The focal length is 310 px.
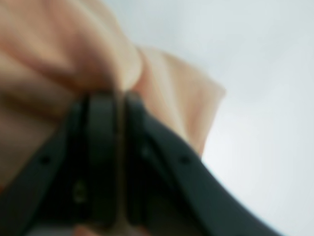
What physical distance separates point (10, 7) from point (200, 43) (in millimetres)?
108

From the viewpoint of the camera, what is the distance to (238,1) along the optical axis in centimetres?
19.4

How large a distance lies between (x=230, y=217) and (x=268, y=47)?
0.162 m

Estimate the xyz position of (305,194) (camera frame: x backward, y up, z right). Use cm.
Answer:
(-23.2, -5.4, 10.3)

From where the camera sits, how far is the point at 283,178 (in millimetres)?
224

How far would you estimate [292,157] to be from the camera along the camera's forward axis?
0.734 ft

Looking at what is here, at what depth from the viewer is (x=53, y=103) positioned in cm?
12.8

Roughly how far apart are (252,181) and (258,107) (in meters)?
0.049

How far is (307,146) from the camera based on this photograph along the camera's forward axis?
0.743ft

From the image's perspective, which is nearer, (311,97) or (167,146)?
(167,146)

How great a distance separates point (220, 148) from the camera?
0.204m

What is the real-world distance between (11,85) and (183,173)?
3.32 inches

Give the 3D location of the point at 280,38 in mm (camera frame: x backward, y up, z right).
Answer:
(-208, 49, 75)

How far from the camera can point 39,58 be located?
0.124 m

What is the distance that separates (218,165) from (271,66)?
0.231 ft

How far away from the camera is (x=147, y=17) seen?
0.176m

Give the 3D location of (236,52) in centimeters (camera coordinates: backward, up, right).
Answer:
(-19.8, 3.9, 4.7)

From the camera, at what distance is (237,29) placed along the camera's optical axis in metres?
0.196

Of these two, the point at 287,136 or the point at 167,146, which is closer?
the point at 167,146
